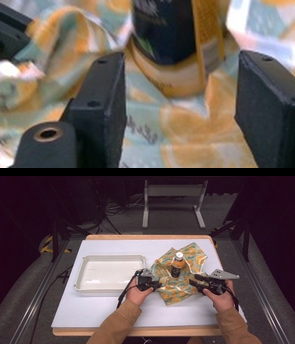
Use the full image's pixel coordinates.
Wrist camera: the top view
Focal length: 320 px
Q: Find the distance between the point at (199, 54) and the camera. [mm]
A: I'd estimate 181 millimetres.
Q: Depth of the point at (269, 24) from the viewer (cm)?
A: Close to 16 centimetres.
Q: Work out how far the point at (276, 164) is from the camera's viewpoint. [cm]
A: Depth: 8 centimetres.
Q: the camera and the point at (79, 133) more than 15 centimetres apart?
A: No.
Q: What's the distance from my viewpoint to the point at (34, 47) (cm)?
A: The camera is 19 centimetres from the point at (34, 47).
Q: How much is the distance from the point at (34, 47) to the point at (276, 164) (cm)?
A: About 16 centimetres.
